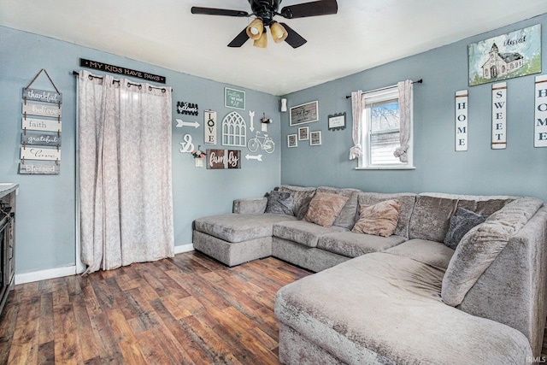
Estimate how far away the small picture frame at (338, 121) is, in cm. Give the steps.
Opposite edges: (327, 121), (345, 121)
True size ≈ 27.5 cm
Apparent size = 345 - 327 = 18 px
Focal length ≈ 270 px
Distance = focal length × true size / apparent size = 270 × 27.5 / 18 = 412.5 cm
